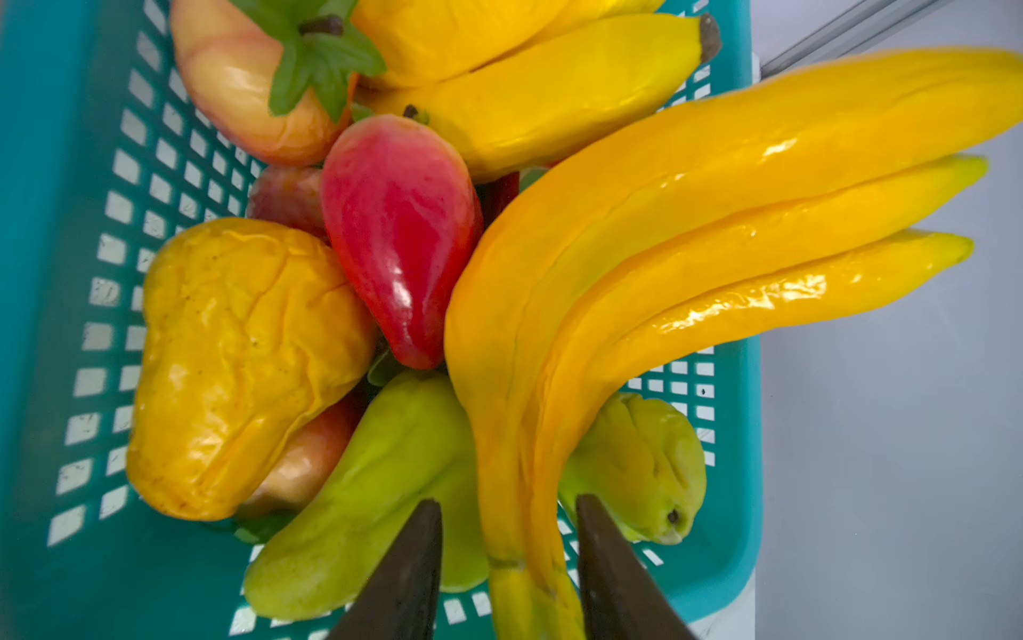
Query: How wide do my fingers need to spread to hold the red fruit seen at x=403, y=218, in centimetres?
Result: approx. 4.5 cm
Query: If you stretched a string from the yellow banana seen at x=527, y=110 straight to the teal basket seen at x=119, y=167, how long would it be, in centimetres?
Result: approx. 11.7 cm
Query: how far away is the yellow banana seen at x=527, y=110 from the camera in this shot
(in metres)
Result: approx. 0.127 m
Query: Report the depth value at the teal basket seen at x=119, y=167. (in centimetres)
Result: approx. 9.1 cm
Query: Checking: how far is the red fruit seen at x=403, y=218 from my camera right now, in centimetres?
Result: approx. 10.1 cm
